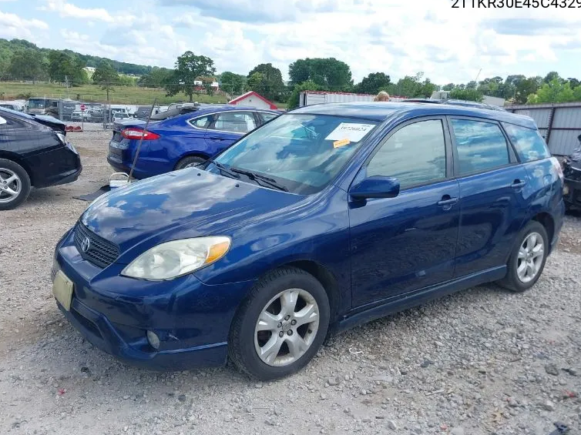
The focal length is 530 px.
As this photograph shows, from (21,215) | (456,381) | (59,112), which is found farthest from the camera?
(59,112)

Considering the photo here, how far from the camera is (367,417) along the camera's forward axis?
9.89 ft

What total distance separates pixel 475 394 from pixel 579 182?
6190mm

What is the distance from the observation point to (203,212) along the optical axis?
10.7ft

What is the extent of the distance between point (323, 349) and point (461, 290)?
5.27ft

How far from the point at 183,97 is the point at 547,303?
3972 cm

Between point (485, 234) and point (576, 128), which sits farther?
point (576, 128)

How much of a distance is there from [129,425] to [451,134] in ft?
10.2

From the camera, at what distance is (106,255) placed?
3.12 meters

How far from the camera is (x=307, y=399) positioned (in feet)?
10.3

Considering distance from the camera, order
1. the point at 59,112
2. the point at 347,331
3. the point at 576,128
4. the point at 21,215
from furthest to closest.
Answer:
the point at 59,112, the point at 576,128, the point at 21,215, the point at 347,331

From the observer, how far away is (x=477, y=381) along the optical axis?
11.2ft

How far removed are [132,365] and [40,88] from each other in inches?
2296

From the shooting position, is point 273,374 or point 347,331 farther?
point 347,331

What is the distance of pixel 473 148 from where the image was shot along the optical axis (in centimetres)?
434

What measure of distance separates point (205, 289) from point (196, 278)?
0.08 meters

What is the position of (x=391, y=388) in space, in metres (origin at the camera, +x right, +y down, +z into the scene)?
(0.64, 1.08, 3.32)

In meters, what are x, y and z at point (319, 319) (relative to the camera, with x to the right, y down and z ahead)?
(0.18, 0.65, 3.33)

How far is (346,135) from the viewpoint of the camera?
3825 mm

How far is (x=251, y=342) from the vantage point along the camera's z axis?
10.0 feet

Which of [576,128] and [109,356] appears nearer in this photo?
[109,356]

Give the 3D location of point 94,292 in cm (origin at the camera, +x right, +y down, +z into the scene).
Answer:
(-110, 42, 296)

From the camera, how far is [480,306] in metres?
4.63
